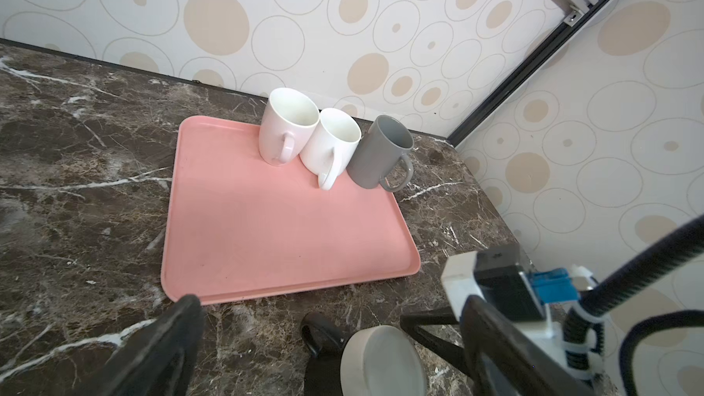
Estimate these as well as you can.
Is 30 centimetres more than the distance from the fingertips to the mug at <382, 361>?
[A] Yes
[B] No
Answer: A
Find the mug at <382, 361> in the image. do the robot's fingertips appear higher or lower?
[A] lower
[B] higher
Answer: B
